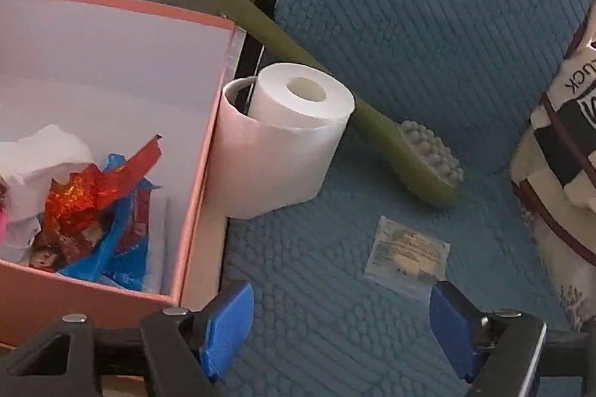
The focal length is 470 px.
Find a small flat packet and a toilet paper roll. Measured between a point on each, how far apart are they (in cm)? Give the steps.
Small flat packet: pixel (409, 259), depth ≈ 44.1 cm
Toilet paper roll: pixel (283, 136), depth ≈ 36.4 cm
Difference across the image ≈ 15.6 cm
Depth difference = 44.1 - 36.4 = 7.7 cm
Distance = √(difference across the image² + depth difference²) = √(15.6² + 7.7²) = 17.4 cm
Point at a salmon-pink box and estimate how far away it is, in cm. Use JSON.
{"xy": [197, 191], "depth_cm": 25.7}
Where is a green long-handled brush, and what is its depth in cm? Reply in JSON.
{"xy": [406, 154], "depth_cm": 48.9}
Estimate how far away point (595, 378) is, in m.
0.069
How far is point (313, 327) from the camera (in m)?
0.355
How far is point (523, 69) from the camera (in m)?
0.536
